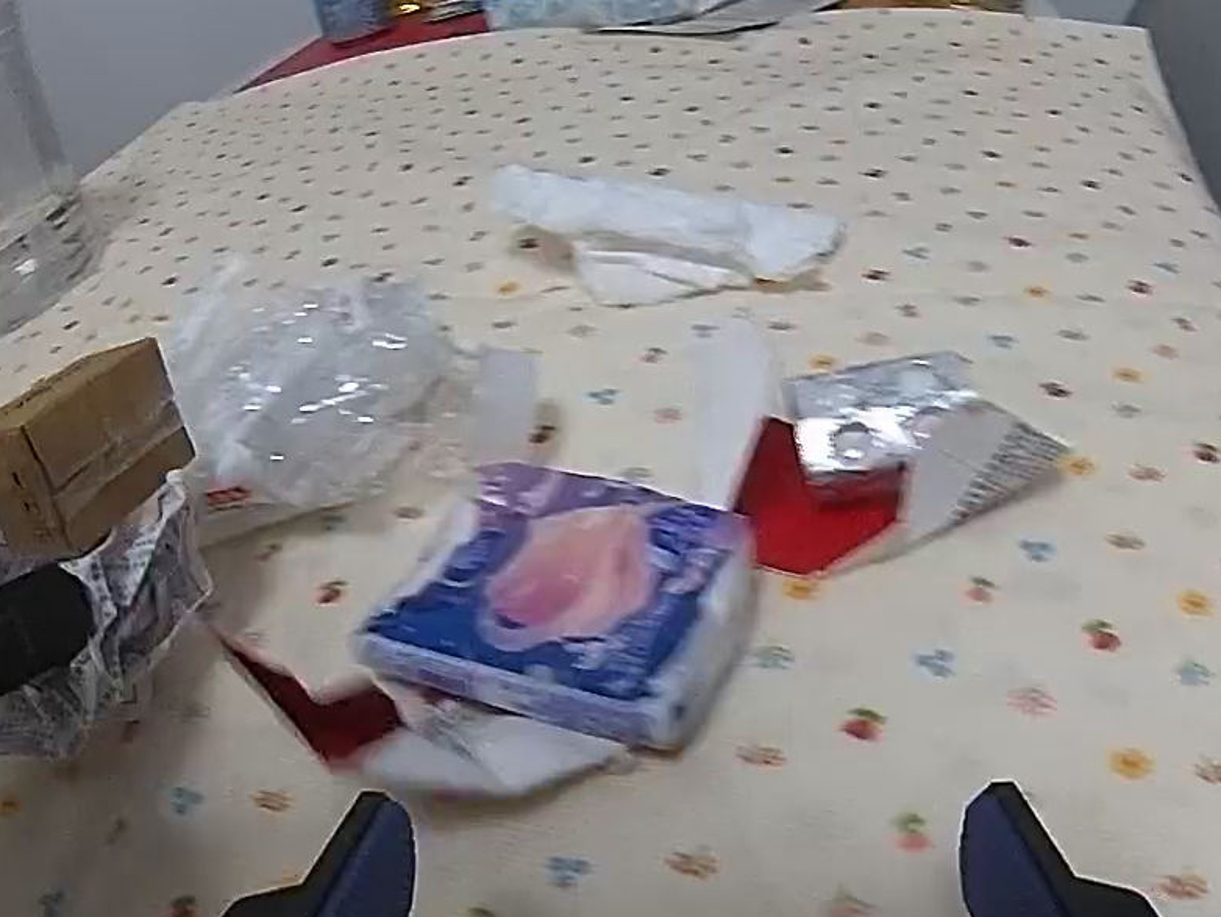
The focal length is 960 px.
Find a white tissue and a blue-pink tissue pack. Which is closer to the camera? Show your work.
White tissue: pixel (644, 247), depth ≈ 29.9 cm
Blue-pink tissue pack: pixel (566, 599), depth ≈ 18.7 cm
Compare the depths: 18.7 < 29.9
Closer: blue-pink tissue pack
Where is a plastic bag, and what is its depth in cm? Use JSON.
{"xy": [305, 396], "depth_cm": 22.1}
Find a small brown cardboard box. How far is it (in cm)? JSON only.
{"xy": [88, 444], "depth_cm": 15.3}
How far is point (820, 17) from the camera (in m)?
0.529
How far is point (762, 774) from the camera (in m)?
0.177
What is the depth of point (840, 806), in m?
0.170
